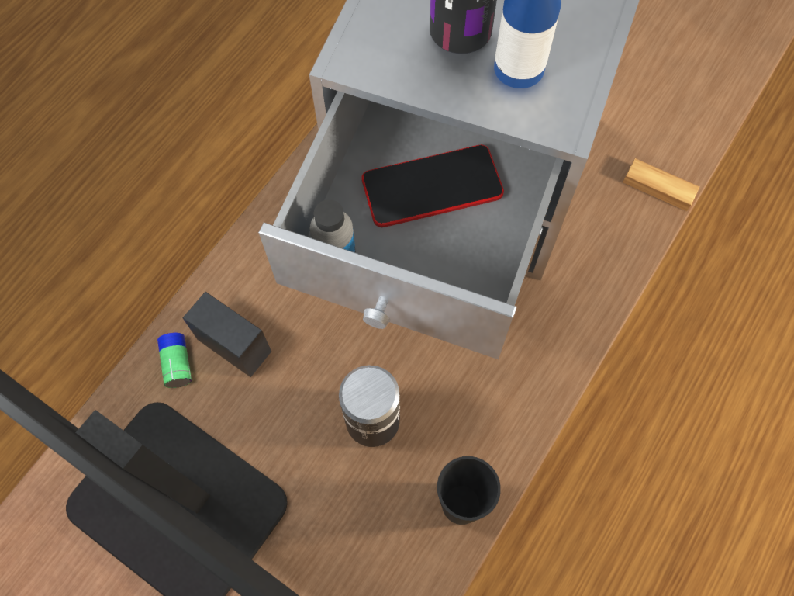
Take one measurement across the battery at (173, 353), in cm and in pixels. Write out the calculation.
Actual span ≈ 6.7 cm
Endpoints: (170, 333), (178, 386)
Apparent span = √((178 - 170)² + (386 - 333)²) = 54 px
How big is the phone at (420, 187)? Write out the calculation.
Actual span ≈ 15.3 cm
Endpoints: (368, 200), (496, 170)
Apparent span = √((496 - 368)² + (200 - 170)²) = 131 px
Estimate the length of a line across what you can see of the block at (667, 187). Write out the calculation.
Actual span ≈ 9.3 cm
Endpoints: (629, 170), (693, 199)
Apparent span = √((693 - 629)² + (199 - 170)²) = 70 px
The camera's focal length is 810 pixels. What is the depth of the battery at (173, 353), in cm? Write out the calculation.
Depth = focal length · actual span / apparent span = 810 · 6.7 / 54 = 100.5 cm
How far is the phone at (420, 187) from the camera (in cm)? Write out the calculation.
Depth = focal length · actual span / apparent span = 810 · 15.3 / 131 = 94.6 cm
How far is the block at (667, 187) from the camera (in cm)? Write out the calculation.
Depth = focal length · actual span / apparent span = 810 · 9.3 / 70 = 107.6 cm
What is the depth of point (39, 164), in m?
2.04
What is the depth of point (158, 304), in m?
1.89
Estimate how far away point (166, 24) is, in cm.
221.1
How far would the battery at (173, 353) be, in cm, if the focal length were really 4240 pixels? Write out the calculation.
Depth = focal length · actual span / apparent span = 4240 · 6.7 / 54 = 526.1 cm
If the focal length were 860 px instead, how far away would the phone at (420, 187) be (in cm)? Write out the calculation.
Depth = focal length · actual span / apparent span = 860 · 15.3 / 131 = 100.4 cm
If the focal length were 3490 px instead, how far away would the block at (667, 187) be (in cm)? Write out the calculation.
Depth = focal length · actual span / apparent span = 3490 · 9.3 / 70 = 463.7 cm
